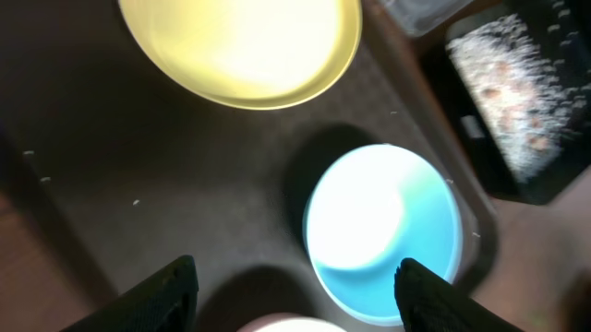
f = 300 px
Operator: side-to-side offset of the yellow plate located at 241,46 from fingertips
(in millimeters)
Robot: left 45 millimetres
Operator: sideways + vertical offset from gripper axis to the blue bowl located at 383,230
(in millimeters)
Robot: right 73 millimetres and down 88 millimetres
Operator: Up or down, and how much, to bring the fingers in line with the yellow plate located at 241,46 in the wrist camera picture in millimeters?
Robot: up 53 millimetres
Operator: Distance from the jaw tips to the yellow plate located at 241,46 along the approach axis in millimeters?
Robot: roughly 186 millimetres
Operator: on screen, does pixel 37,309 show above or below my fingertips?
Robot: below
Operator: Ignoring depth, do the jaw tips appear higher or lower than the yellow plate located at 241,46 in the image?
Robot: lower
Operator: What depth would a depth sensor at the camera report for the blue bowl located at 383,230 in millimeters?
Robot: roughly 254 millimetres
